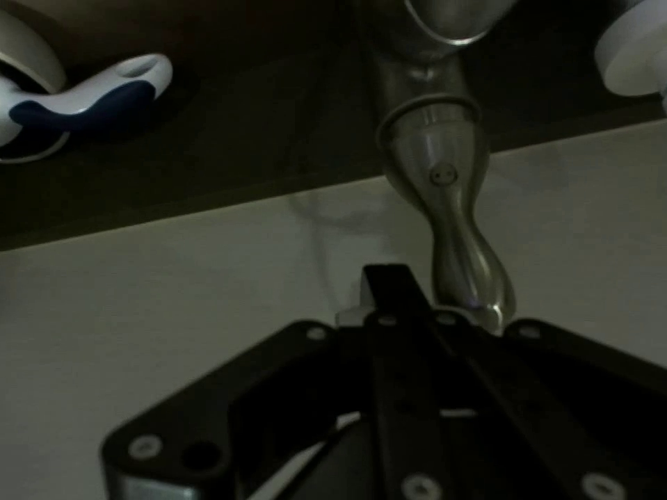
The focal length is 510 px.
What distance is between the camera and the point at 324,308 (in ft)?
1.146

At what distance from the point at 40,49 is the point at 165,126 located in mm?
94

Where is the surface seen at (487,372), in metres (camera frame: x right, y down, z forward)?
(0.030, 0.024, 0.101)

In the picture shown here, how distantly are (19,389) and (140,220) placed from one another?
15.3cm

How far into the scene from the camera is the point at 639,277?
326mm

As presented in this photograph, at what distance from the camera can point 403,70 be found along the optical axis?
23.5 centimetres

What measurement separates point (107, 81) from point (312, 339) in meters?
0.278

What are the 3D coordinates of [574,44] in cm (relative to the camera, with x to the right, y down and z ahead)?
(15.0, -12.9, 33.2)

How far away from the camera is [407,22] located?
0.178 m

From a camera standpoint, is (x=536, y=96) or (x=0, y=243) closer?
(x=536, y=96)

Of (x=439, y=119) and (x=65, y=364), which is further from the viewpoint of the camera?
(x=65, y=364)

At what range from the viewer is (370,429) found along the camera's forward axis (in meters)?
0.087

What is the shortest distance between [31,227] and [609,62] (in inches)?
15.59

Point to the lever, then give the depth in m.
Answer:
(462, 229), 0.214 m

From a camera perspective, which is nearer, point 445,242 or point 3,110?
point 445,242

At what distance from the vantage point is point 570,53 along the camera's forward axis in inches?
13.06

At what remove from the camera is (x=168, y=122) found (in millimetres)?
379

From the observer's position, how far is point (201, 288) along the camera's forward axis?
363 millimetres
